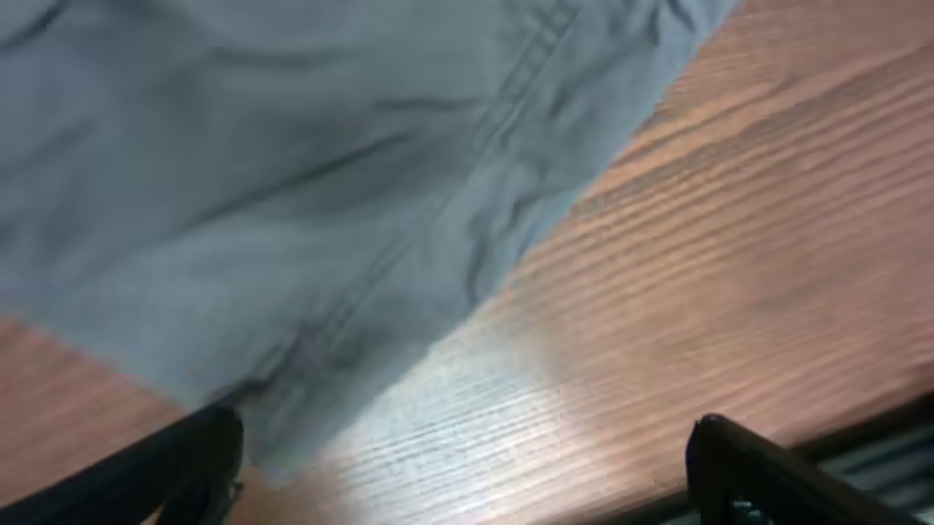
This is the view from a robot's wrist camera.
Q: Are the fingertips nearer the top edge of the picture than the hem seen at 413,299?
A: No
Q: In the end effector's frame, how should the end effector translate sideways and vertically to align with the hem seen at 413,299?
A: Left 2.5 centimetres, then down 3.9 centimetres
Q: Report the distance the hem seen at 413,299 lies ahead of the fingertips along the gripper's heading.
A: 11.9 centimetres
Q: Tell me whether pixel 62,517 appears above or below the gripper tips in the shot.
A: Below
